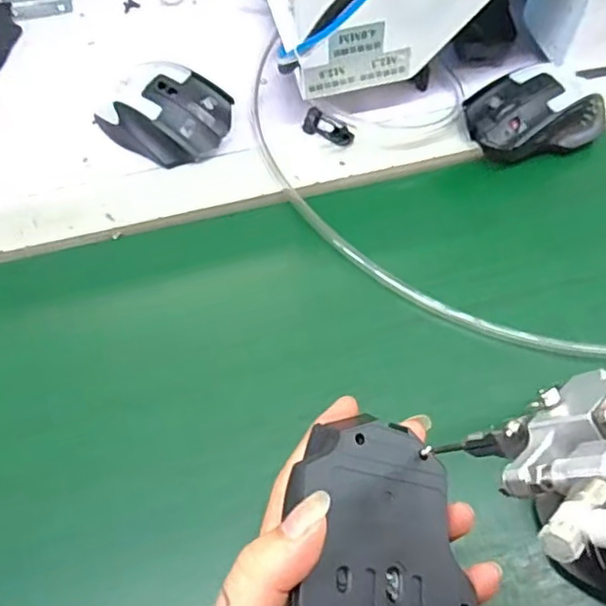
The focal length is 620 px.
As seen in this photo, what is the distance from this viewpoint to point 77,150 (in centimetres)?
48.2

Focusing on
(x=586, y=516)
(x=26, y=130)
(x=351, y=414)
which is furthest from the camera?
(x=26, y=130)

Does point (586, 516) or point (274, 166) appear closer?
point (586, 516)

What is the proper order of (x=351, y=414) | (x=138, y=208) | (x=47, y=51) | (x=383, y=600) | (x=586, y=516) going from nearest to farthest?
(x=586, y=516) < (x=383, y=600) < (x=351, y=414) < (x=138, y=208) < (x=47, y=51)

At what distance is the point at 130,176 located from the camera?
0.47 m

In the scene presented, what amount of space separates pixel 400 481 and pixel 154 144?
1.077 feet

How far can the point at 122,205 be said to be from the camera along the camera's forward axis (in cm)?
44.9

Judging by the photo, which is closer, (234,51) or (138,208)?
(138,208)

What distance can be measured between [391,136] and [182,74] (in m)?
0.17

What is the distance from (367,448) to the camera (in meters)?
0.24

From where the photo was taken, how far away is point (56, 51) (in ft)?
1.81

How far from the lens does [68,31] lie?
0.57 meters

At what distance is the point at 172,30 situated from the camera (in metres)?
0.57

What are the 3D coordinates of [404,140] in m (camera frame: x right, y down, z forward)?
(0.079, -0.125, 0.483)

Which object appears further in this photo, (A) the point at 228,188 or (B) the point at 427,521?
(A) the point at 228,188

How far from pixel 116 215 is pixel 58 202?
46mm

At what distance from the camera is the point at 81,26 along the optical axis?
0.57 meters

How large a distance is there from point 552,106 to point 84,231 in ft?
1.14

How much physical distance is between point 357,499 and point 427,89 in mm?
395

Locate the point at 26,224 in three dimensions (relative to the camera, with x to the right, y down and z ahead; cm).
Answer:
(-19.5, -5.5, 43.9)

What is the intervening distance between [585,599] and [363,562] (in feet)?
0.55

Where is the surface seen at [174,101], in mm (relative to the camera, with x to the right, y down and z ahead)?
(-95, -147, 461)

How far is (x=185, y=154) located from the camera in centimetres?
46.3
